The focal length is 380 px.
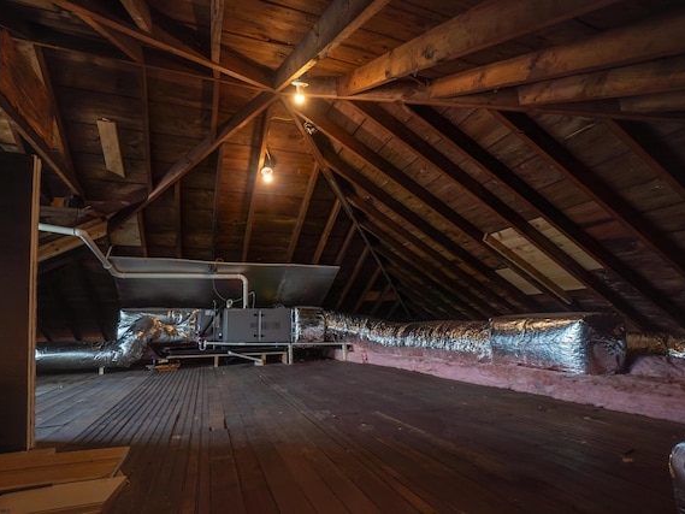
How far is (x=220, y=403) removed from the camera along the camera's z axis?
2.68 metres

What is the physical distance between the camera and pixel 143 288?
5089 mm

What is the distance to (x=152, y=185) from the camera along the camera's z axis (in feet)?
12.7

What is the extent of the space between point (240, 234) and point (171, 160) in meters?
1.42

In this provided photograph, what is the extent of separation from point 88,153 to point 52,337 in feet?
12.6

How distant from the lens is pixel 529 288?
4.36 meters

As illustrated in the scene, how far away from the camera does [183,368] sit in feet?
17.1

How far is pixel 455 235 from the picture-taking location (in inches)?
166

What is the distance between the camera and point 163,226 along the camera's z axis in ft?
15.1

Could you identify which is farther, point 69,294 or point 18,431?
point 69,294

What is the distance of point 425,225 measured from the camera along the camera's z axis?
13.9 feet

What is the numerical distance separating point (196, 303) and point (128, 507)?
4721 mm

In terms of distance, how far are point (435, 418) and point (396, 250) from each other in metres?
3.10

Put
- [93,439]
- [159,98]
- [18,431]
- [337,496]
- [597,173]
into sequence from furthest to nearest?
[159,98], [597,173], [93,439], [18,431], [337,496]

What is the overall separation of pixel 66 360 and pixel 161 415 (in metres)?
3.27

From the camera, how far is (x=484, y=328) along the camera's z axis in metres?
3.55

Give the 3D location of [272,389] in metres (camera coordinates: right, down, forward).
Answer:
(-0.60, 1.14, 3.24)

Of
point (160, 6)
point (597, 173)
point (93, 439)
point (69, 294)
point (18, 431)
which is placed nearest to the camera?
point (18, 431)

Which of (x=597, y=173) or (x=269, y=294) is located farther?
(x=269, y=294)

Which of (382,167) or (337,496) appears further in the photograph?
(382,167)

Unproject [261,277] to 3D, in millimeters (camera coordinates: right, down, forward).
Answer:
(-1161, 294, 5419)

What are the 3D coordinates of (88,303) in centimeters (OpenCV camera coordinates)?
(-372, 69, 553)

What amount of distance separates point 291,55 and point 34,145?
2111 millimetres
